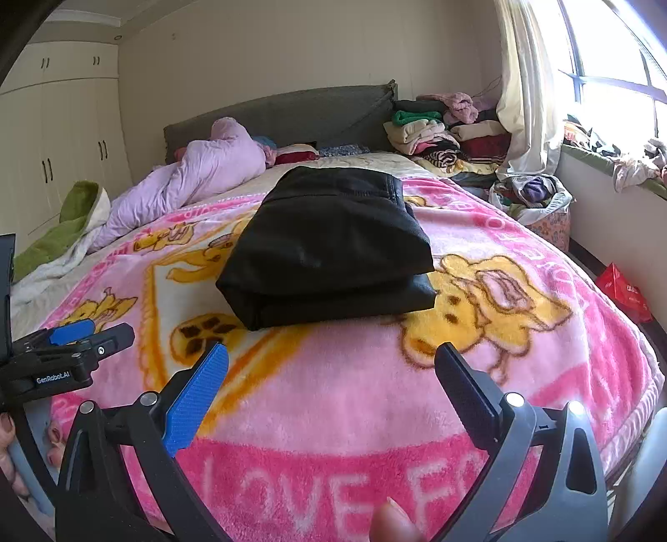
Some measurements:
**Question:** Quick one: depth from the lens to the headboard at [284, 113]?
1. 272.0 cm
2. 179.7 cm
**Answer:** 2. 179.7 cm

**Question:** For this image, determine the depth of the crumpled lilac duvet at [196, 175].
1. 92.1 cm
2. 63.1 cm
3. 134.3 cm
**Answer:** 1. 92.1 cm

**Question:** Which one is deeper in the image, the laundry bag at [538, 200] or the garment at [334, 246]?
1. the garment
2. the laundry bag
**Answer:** 2. the laundry bag

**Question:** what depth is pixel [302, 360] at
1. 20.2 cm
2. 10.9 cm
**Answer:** 1. 20.2 cm

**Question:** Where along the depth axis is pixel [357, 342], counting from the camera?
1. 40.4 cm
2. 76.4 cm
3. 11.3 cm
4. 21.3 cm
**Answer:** 4. 21.3 cm

